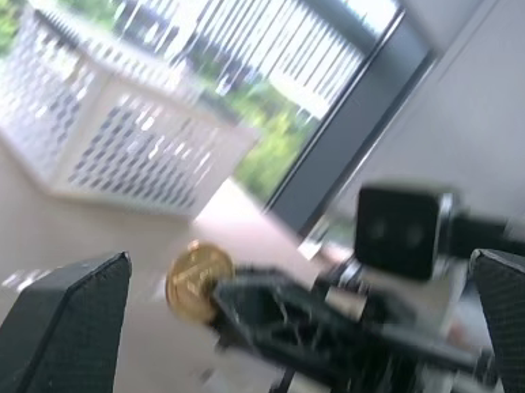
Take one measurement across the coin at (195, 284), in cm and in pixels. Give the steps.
Physical span ≈ 3.0 cm
Edges: (181, 318), (212, 243)
Span in pixels = √((212 - 181)² + (318 - 243)²) = 81 px
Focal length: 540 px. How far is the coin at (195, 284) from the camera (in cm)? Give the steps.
Distance = focal length · physical span / span in pixels = 540 · 3.0 / 81 = 20.0 cm
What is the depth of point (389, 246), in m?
0.23
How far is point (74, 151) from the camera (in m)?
0.47
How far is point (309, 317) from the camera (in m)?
0.21
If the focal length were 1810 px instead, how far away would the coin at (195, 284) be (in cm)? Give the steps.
Distance = focal length · physical span / span in pixels = 1810 · 3.0 / 81 = 67.0 cm
